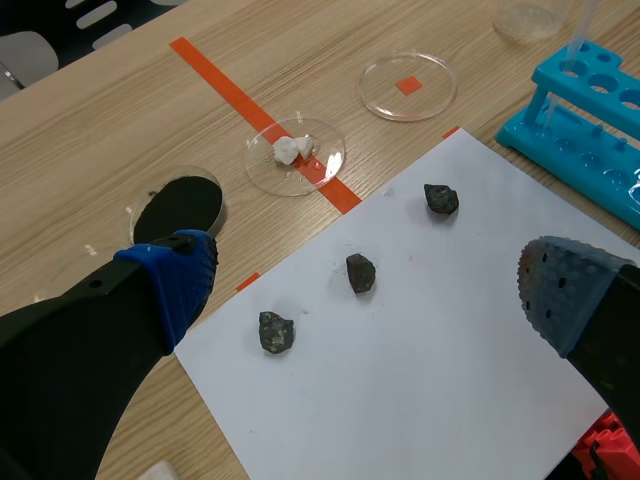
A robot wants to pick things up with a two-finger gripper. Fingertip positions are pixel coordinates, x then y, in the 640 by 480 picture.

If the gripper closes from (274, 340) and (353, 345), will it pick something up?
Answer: No

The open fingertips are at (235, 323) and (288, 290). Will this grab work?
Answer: No

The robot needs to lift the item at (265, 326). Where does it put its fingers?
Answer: [[264, 308], [291, 357]]

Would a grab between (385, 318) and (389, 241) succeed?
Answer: No

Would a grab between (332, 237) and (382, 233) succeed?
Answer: No

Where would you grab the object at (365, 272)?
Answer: [[333, 277], [390, 275]]

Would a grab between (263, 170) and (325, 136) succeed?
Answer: Yes

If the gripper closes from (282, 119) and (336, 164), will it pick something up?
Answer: No

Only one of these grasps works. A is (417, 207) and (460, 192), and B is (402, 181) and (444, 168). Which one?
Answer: A

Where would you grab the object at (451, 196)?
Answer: [[402, 195], [476, 212]]

